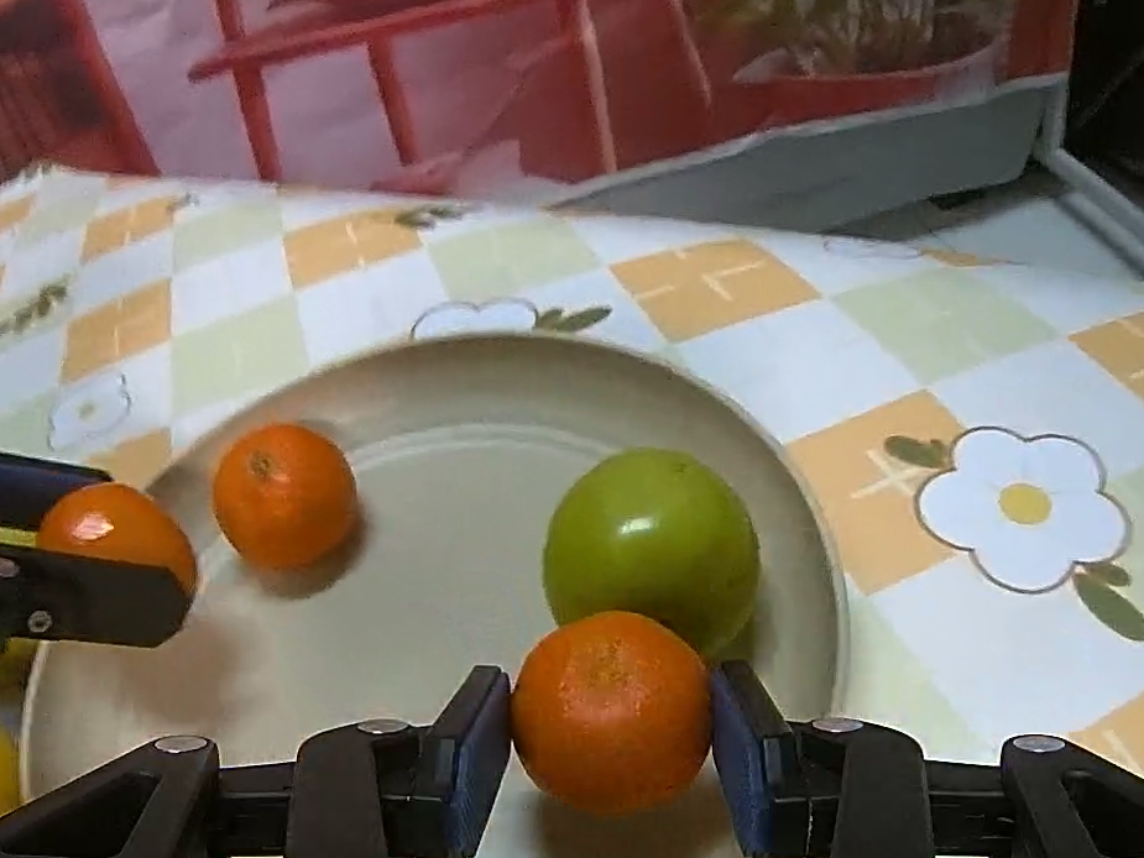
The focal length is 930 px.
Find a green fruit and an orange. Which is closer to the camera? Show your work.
Green fruit: pixel (656, 539), depth ≈ 18.0 cm
Orange: pixel (607, 712), depth ≈ 13.5 cm
Compare the depths: 13.5 < 18.0
Answer: orange
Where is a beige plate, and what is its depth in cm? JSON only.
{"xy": [464, 438], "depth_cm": 25.8}
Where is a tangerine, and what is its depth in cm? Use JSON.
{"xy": [106, 522], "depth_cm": 19.3}
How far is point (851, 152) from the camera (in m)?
1.01
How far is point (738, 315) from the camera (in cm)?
29.7
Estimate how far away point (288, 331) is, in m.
0.33
